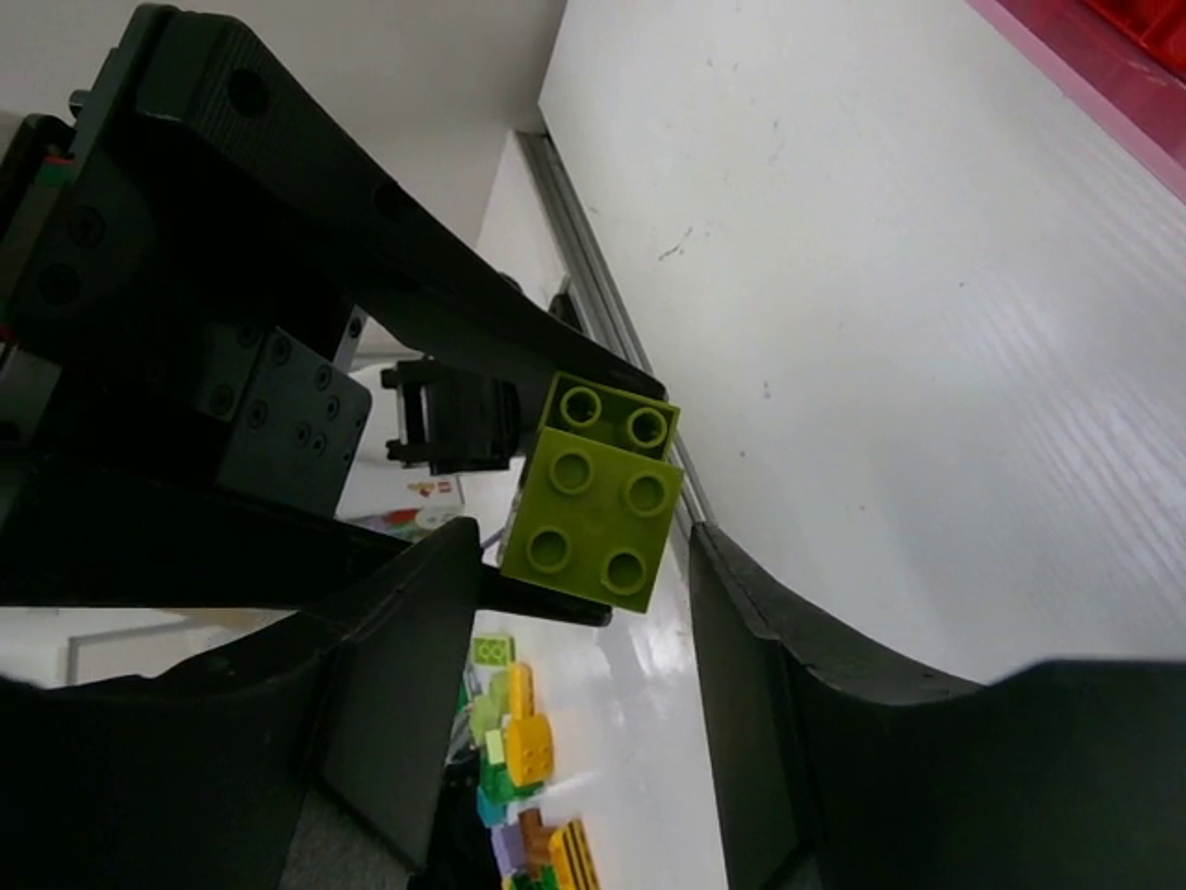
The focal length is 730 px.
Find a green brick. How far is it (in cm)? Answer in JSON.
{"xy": [586, 538], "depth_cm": 14.8}
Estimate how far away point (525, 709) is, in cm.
72.0
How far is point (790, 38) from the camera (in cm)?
34.8
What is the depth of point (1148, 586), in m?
0.220
